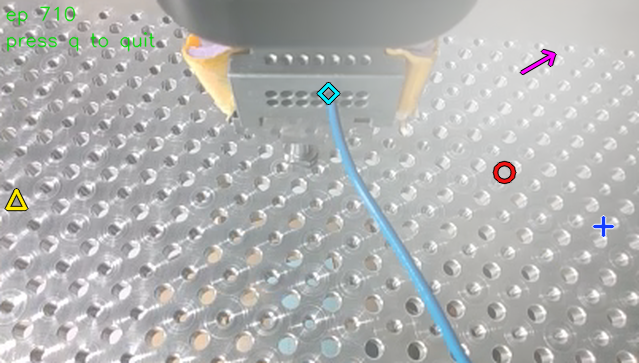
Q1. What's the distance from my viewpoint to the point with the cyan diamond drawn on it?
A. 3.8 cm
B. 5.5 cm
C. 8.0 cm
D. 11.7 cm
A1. D. 11.7 cm

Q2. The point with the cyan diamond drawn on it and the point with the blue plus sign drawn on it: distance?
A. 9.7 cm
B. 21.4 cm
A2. B. 21.4 cm

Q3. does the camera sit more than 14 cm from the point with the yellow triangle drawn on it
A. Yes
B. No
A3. A. Yes

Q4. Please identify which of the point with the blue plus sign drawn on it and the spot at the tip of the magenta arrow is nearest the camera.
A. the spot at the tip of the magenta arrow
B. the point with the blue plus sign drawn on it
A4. B. the point with the blue plus sign drawn on it

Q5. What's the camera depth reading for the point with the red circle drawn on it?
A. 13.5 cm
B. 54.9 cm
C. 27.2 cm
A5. C. 27.2 cm

